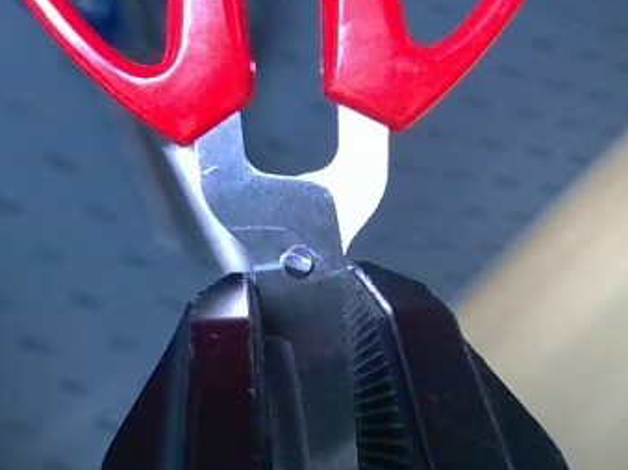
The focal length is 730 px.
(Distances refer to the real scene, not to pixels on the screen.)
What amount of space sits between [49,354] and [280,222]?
0.601 ft

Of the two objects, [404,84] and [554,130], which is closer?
[404,84]

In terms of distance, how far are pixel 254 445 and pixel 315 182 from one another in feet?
0.15

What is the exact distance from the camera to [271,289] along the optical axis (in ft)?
0.32

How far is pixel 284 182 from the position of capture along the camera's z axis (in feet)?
0.33

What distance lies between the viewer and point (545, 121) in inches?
14.38

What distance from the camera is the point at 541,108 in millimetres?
361

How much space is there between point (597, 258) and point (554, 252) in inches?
0.82

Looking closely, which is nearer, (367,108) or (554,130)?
(367,108)

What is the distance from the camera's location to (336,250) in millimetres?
100

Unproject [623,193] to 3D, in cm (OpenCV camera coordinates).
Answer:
(15.9, -2.2, 39.6)

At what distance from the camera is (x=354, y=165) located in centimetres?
10.1

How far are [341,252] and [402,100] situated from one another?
0.02 meters

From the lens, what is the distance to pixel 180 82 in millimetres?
94

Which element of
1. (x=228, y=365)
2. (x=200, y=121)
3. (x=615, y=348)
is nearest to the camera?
(x=228, y=365)

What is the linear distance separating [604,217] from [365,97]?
1.064 feet

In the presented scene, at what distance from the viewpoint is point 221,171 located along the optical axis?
9.7cm

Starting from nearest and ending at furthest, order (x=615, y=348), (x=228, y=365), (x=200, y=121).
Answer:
(x=228, y=365) < (x=200, y=121) < (x=615, y=348)

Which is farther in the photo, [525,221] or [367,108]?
[525,221]

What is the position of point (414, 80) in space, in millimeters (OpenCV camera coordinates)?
(13, -20, 98)

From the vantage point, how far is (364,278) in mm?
95

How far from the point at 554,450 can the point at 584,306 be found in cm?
30.7

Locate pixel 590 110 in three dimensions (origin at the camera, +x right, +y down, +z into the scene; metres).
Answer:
(0.136, -0.063, 0.379)
